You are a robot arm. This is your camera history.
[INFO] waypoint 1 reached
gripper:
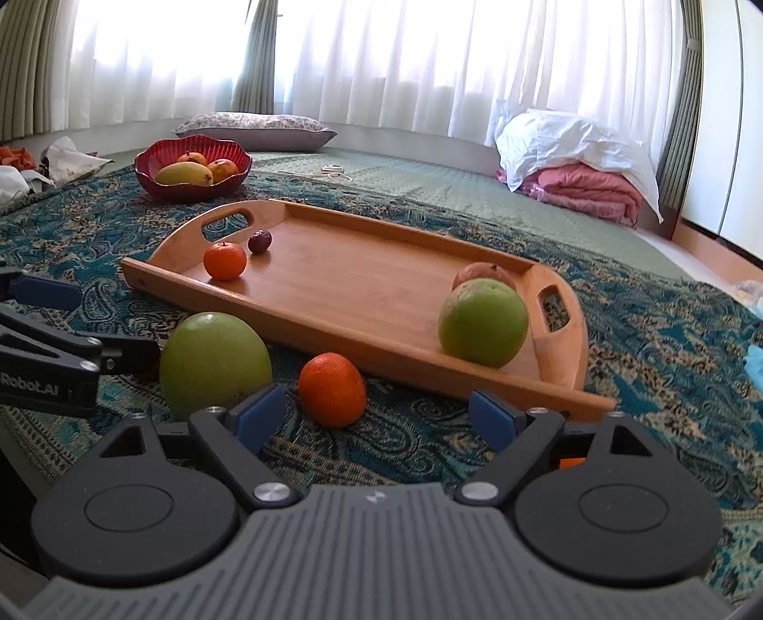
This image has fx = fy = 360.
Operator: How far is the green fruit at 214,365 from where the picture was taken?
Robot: 0.141m.
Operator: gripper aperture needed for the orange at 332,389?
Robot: 0.033m.
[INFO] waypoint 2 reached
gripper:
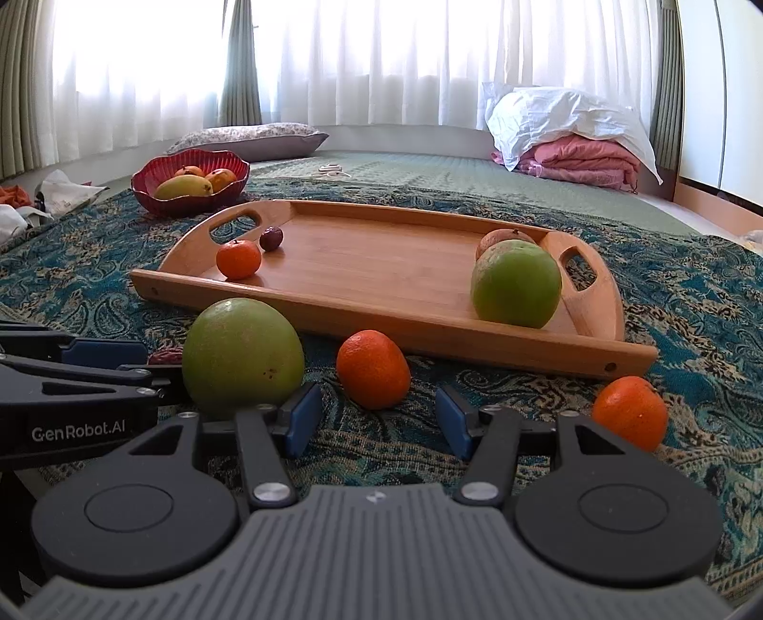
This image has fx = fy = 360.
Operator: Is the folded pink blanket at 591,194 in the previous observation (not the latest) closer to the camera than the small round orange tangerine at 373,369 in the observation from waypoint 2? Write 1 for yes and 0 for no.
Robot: 0
